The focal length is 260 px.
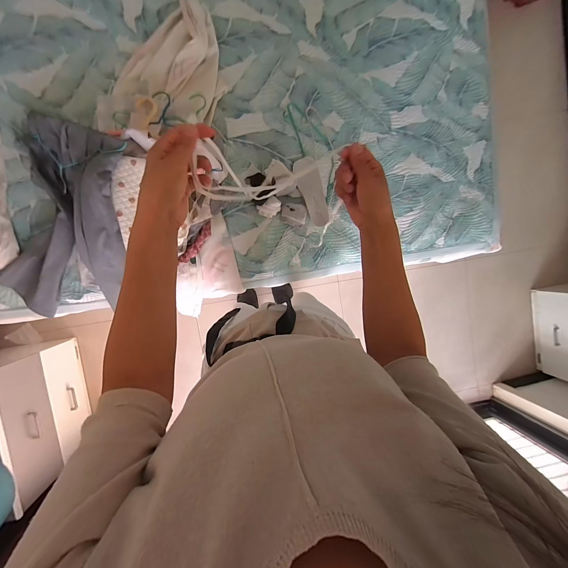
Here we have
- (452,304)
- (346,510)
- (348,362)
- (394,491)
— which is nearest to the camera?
(346,510)

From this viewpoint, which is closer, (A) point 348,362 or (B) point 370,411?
(B) point 370,411

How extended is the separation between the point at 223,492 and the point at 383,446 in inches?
4.85

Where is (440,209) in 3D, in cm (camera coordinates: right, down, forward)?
(60.5, -28.9, 99.9)

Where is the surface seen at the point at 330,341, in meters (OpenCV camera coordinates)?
(0.050, 0.062, 0.277)

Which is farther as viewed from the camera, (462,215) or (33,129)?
(462,215)

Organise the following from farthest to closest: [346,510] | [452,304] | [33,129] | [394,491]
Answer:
[452,304]
[33,129]
[394,491]
[346,510]

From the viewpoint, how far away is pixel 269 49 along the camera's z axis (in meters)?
0.905

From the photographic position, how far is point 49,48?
0.814m

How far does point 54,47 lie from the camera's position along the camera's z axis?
0.815 metres

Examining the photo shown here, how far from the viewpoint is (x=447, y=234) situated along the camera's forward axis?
101.7cm

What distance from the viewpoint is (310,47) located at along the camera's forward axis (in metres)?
0.926

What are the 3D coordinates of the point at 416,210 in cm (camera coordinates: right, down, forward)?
(51.1, -28.5, 99.4)

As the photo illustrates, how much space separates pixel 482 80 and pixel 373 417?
1.404 meters

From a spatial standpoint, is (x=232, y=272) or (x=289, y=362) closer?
(x=289, y=362)

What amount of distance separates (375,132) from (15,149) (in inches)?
47.80

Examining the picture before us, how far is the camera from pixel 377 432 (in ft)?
0.693

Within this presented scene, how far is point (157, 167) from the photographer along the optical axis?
0.925ft

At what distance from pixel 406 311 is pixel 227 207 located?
713 millimetres

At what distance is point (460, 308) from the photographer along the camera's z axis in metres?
1.559

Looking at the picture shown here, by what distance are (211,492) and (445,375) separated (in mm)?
1728

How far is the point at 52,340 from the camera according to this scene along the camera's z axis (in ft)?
4.338

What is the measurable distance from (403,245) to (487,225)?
0.344 meters
